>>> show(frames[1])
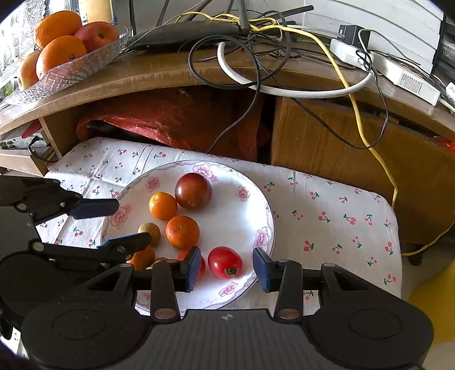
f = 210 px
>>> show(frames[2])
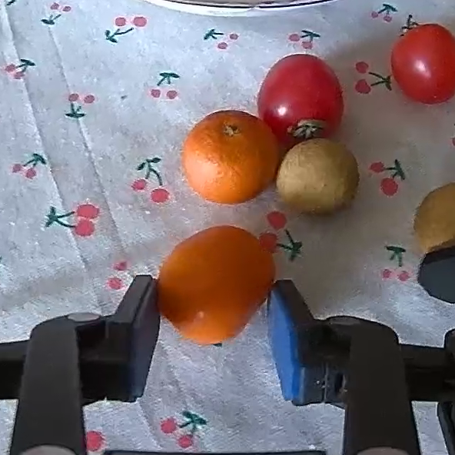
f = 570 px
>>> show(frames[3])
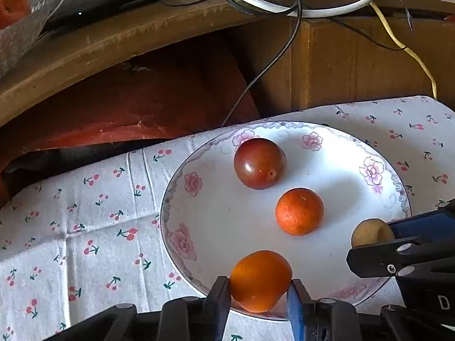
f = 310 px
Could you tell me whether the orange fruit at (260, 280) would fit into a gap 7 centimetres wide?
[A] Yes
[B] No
A
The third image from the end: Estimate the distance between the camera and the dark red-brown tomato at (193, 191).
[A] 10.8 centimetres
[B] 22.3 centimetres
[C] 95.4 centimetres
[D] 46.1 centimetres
B
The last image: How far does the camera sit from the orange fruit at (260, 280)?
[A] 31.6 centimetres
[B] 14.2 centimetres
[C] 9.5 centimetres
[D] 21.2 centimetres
B
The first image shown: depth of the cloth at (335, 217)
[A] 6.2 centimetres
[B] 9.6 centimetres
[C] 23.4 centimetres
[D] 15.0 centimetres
C
